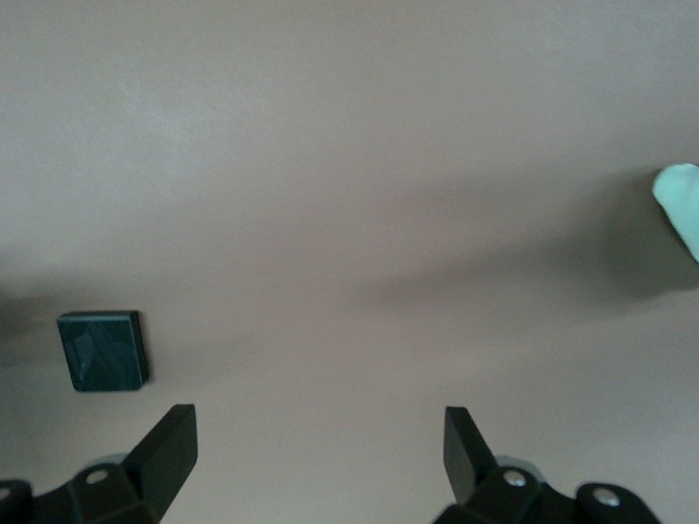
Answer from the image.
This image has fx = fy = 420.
The point at <167, 293> nearer to the lens than the point at <477, 454>? Answer: No
What's the distance from my viewpoint to the point at <531, 51> in mm? Reply in plain English. Answer: About 362 millimeters.
In this picture, how far from the camera is the point at <644, 181> in mm? Reply in plain English. Answer: Roughly 392 millimeters from the viewpoint.
